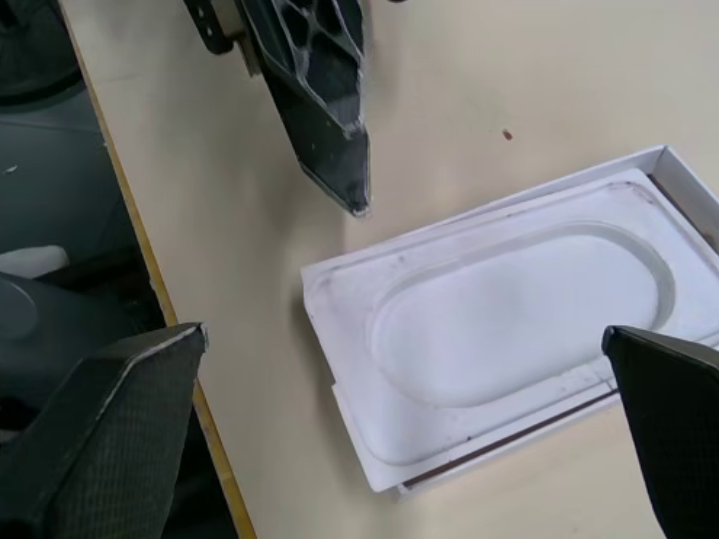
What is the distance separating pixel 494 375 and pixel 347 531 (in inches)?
3.29

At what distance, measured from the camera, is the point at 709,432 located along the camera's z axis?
71mm

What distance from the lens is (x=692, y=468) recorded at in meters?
0.07

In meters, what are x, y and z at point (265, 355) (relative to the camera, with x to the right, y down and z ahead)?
(-0.040, 0.037, 0.246)

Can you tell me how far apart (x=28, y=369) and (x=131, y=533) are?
0.38 meters

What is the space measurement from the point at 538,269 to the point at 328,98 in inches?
5.76

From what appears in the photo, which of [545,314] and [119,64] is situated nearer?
[545,314]

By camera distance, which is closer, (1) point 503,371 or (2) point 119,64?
(1) point 503,371

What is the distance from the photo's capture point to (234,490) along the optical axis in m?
0.22

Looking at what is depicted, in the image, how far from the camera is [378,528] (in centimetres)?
20.9

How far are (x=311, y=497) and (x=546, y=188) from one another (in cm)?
17.6

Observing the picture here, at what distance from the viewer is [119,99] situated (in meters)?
0.34

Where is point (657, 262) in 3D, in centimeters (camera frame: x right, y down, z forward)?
(13.4, -0.3, 25.6)

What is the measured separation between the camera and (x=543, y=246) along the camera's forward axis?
26.4 centimetres

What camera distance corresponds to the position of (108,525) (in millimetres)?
63

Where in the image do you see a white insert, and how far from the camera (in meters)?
[519, 297], 0.250 meters

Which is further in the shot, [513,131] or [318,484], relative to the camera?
[513,131]

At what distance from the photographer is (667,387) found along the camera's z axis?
8.1cm
